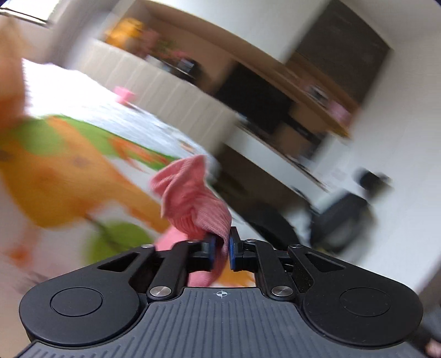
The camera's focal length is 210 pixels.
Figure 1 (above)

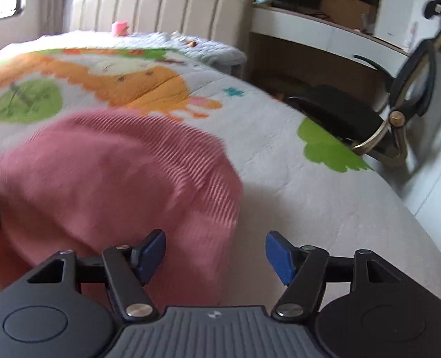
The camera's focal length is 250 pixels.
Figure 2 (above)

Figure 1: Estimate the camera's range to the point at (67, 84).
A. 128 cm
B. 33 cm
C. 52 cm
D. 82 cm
D

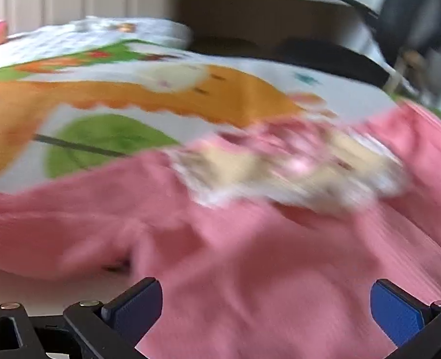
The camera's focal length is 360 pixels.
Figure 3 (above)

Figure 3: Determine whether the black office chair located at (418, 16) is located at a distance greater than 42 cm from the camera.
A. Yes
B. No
A

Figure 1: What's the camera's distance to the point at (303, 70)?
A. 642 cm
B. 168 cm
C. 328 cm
B

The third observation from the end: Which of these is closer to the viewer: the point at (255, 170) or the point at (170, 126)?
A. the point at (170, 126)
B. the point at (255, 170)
A

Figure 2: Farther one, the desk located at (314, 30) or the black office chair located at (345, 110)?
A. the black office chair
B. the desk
B

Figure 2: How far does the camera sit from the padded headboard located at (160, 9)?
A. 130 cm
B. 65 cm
A

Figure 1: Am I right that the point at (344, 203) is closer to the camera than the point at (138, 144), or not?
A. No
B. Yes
A

